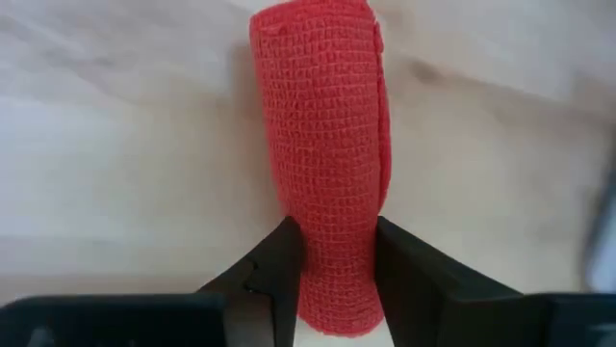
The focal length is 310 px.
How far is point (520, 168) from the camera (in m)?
0.19
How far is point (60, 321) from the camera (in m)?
0.04
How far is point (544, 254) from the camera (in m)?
0.21
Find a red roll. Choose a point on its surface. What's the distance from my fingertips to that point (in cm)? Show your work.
Where the fingertips would meet: at (339, 231), depth ≈ 11.0 cm
Red roll: at (315, 37), depth ≈ 8.5 cm
Ahead = object depth - fingertip depth = 8.5 - 11.0 = -2.5 cm
Right of the fingertips ≈ -0.9 cm
Down from the fingertips ≈ -5.7 cm
Straight-line distance = √(ahead² + right² + down²) = √((-2.5)² + (-0.9)² + (-5.7)²) = 6.3 cm
